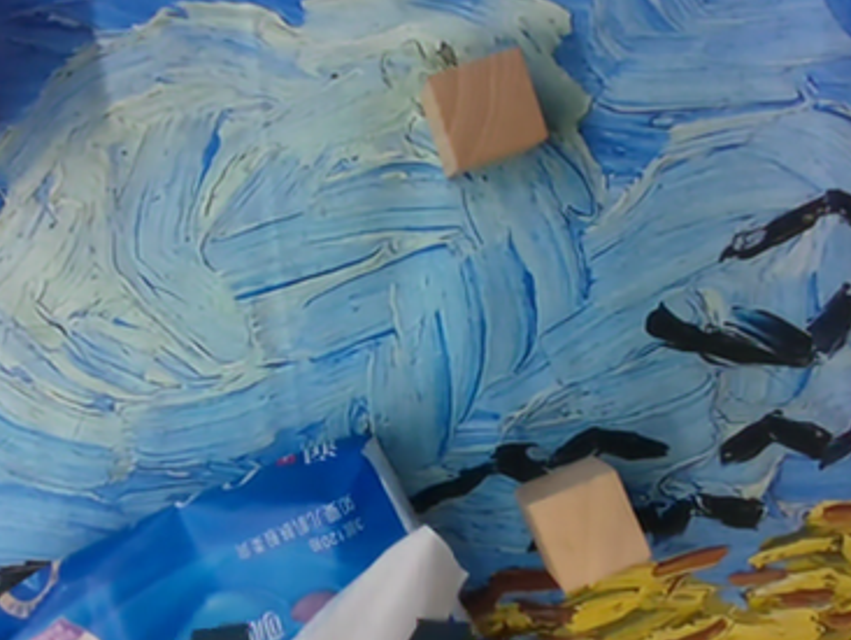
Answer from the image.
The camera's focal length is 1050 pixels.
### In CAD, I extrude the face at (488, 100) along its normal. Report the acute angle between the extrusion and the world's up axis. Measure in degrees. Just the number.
2

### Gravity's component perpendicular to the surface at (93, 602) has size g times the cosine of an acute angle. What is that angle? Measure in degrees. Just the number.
15

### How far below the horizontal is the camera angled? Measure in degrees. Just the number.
84

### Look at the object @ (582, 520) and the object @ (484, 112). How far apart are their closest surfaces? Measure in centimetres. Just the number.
9.8

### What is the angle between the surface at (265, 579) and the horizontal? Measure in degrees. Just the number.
20

